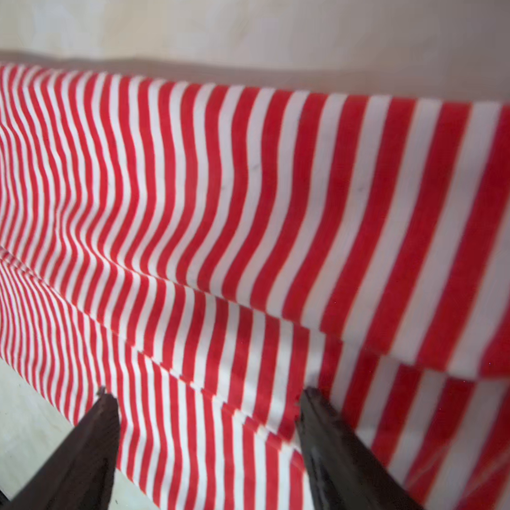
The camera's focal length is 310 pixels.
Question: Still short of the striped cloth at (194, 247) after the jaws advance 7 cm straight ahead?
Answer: nope

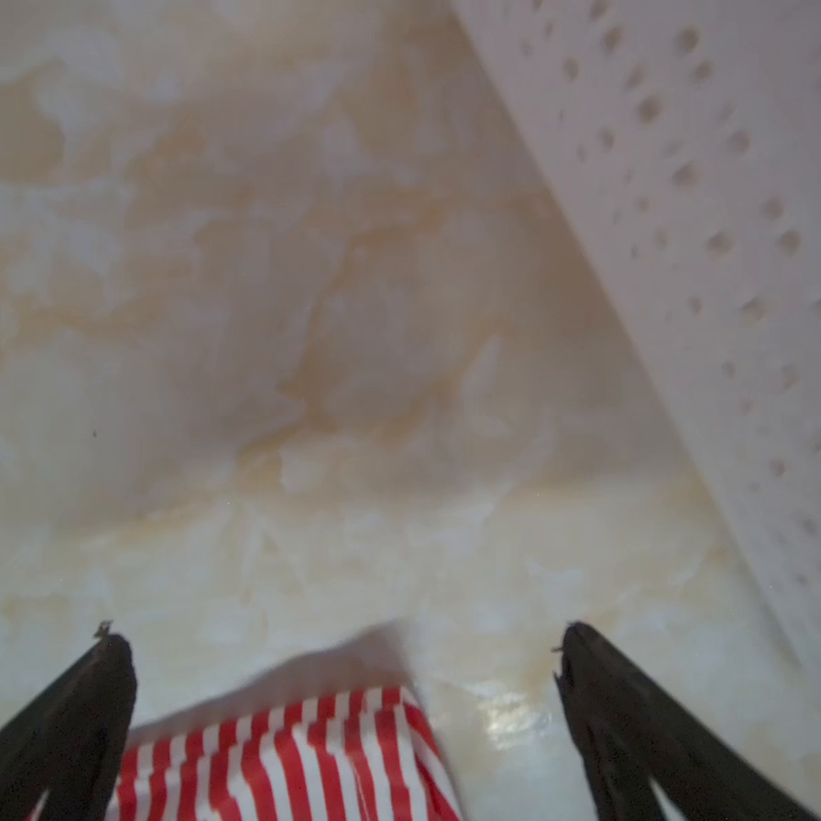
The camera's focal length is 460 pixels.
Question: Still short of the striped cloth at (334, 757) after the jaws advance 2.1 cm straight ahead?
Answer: nope

